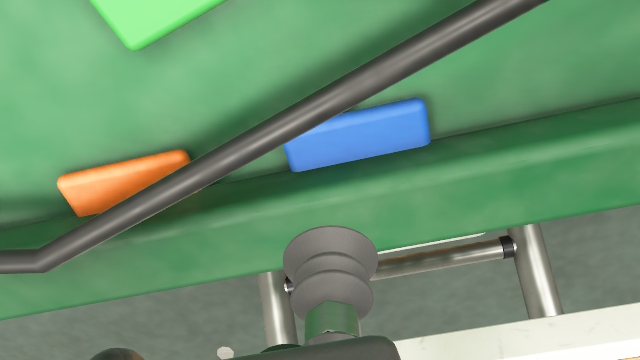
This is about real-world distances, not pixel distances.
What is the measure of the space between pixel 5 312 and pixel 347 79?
0.294 m

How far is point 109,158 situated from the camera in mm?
329

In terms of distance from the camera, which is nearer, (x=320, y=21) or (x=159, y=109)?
(x=320, y=21)

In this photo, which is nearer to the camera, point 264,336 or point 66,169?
point 66,169

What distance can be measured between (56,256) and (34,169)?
6.9cm

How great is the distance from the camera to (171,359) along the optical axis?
1.882 meters

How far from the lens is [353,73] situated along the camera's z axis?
0.241 m

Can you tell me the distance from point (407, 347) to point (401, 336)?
1602 millimetres

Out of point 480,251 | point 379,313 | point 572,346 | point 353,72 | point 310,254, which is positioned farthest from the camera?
point 379,313

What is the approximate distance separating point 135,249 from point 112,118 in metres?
0.083

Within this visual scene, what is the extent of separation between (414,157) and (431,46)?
0.090 metres

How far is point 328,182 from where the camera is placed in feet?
1.005

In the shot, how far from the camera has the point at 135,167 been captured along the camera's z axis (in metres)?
0.321

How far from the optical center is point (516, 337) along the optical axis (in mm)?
290

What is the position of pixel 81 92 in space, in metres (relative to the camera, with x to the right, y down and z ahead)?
(-0.141, -0.052, 0.302)

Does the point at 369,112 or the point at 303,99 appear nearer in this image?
the point at 303,99

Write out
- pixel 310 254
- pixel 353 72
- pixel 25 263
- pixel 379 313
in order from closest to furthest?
1. pixel 310 254
2. pixel 353 72
3. pixel 25 263
4. pixel 379 313

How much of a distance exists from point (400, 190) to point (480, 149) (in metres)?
0.052

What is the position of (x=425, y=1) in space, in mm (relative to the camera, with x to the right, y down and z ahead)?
(56, -95, 273)

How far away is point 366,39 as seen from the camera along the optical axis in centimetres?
28.5

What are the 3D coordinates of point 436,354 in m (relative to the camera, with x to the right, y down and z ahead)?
(0.067, 0.100, 0.293)

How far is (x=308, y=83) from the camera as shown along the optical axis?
0.985 feet

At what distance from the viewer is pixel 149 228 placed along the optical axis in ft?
1.041
